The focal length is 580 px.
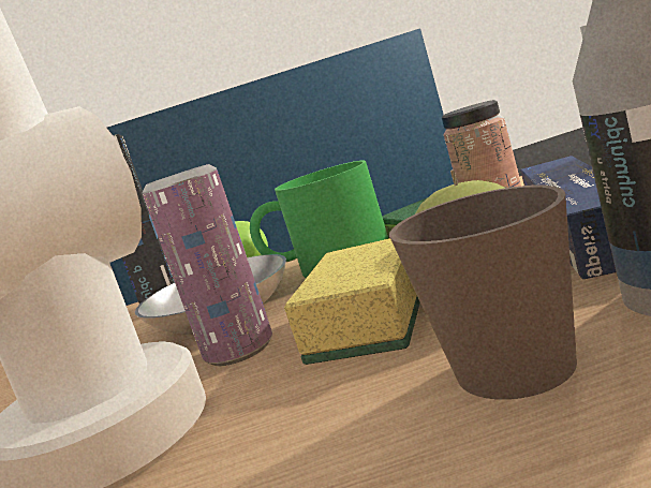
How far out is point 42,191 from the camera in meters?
0.282

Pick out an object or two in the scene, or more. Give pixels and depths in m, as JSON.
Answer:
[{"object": "sponge", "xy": [354, 305], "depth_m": 0.346}, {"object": "can", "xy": [208, 265], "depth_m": 0.385}, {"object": "jar", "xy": [481, 145], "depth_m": 0.590}]

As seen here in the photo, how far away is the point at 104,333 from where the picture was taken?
0.312 meters

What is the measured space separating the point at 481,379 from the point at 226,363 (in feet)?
0.630

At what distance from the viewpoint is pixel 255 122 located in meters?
1.004

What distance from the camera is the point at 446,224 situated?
0.310 meters

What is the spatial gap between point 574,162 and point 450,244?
11.78 inches

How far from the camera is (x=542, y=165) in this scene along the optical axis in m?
0.515

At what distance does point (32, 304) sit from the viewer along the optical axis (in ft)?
0.955

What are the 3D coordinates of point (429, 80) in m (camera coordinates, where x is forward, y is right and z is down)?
(1.027, 0.183, -0.288)

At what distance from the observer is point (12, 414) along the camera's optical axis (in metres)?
0.334

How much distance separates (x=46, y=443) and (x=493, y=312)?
219 millimetres

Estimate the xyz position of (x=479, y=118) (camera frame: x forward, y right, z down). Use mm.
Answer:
(586, 154, -126)

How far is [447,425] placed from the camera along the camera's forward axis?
0.857 ft

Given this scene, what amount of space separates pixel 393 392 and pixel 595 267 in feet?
0.508

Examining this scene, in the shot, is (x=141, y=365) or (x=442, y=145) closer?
(x=141, y=365)
